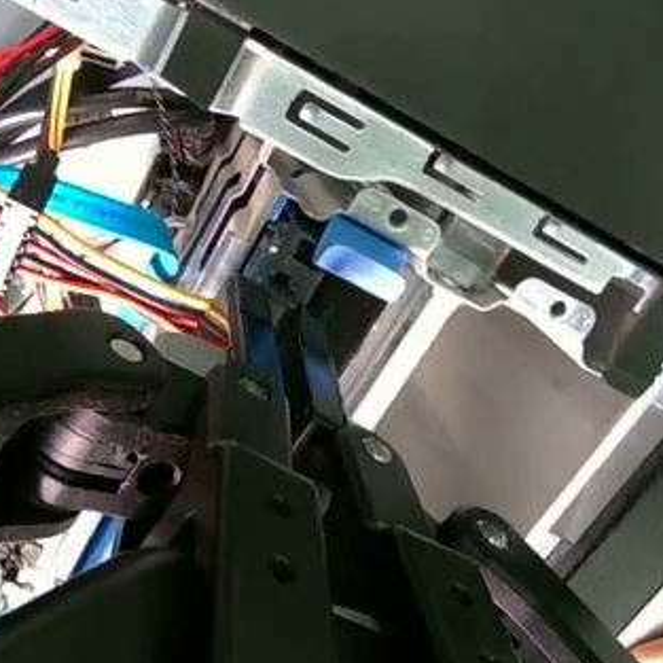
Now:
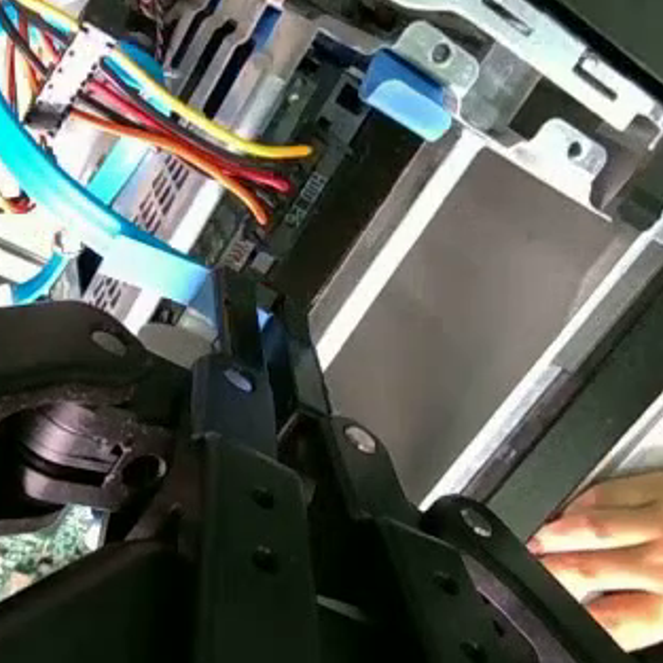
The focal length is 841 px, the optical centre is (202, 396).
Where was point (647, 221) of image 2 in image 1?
[640, 386]
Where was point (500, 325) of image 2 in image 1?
[524, 476]
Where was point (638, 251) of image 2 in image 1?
[636, 415]
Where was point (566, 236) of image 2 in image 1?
[587, 387]
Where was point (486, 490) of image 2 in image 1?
out of view
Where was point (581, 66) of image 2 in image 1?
[542, 231]
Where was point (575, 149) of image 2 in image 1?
[558, 308]
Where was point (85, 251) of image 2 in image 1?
hidden
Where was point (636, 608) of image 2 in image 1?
out of view
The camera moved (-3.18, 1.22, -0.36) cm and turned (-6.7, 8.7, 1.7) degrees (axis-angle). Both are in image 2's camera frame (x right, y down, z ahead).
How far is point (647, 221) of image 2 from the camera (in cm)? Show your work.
In image 1: (640, 386)
Lens distortion: small
Corrected for the turn = (640, 386) rotated by (6.7, -8.7, -1.7) degrees = (490, 280)
Shift in x = 490 - 647 = -157 px
Pixels from centre = 490 - 202 = 288 px
Depth = (focal length * move right - pixels from centre * move ahead) / shift = (841 * (-3.18) - 288 * (-0.36)) / (-157) = (-2674.38 - (-103.68)) / (-157) = -2570.7 / (-157) = 16.4 cm
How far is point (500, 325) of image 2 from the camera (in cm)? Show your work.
In image 1: (524, 476)
Lens distortion: small
Corrected for the turn = (524, 476) rotated by (6.7, -8.7, -1.7) degrees = (384, 369)
Shift in x = 384 - 500 = -116 px
Pixels from centre = 384 - 202 = 182 px
Depth = (focal length * move right - pixels from centre * move ahead) / shift = (841 * (-3.18) - 182 * (-0.36)) / (-116) = (-2674.38 - (-65.52)) / (-116) = -2608.86 / (-116) = 22.5 cm
